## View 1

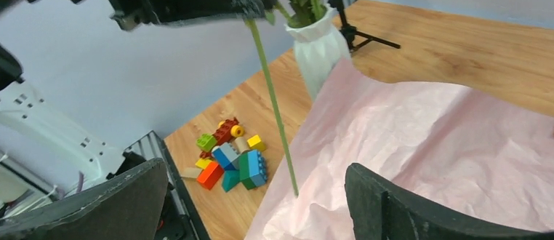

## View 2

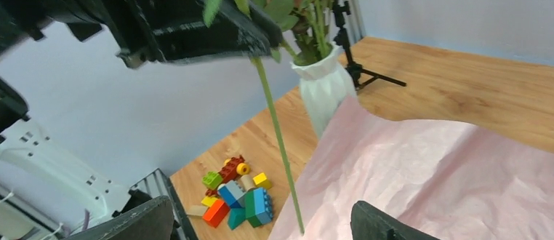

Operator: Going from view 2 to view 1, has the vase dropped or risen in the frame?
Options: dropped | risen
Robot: risen
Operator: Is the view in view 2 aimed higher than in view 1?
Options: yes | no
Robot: yes
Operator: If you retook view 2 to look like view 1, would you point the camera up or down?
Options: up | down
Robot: down
